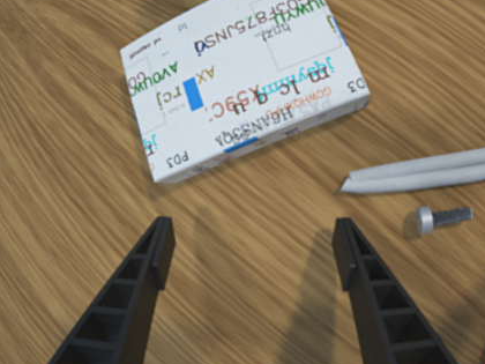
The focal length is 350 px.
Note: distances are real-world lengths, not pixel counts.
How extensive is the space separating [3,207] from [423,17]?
28.3cm

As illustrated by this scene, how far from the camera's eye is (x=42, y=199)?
19.8cm

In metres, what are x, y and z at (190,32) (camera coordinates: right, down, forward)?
(-0.024, -0.067, 0.146)

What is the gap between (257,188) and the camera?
0.156 metres

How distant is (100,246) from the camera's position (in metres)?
0.182

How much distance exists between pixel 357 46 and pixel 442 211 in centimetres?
8.2

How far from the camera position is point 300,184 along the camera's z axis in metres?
0.151

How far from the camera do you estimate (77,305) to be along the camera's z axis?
0.187m

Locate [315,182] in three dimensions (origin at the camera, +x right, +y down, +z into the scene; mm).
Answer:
(32, 0, 149)

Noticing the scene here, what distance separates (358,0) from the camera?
145 millimetres

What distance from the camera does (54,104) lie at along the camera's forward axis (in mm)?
197

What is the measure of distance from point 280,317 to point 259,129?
8.5 centimetres

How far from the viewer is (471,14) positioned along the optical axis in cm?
12.8

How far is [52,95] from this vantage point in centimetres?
19.8

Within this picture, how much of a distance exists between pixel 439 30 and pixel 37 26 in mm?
257

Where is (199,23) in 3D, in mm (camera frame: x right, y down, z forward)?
(-20, -71, 145)

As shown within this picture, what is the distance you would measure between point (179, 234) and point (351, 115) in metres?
0.098
